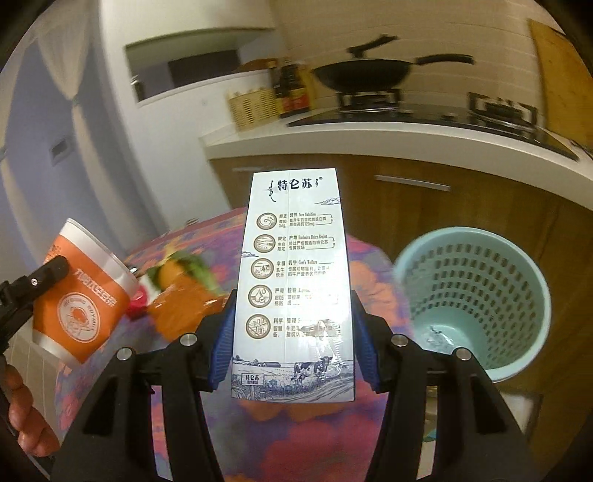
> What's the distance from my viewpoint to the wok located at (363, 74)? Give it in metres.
0.461
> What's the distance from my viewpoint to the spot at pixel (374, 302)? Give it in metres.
0.208
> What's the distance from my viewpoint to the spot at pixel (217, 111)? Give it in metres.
0.728
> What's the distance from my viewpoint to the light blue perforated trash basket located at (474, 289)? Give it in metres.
0.348
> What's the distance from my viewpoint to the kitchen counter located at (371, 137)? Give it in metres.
0.357
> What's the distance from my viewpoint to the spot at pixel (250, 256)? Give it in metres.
0.111
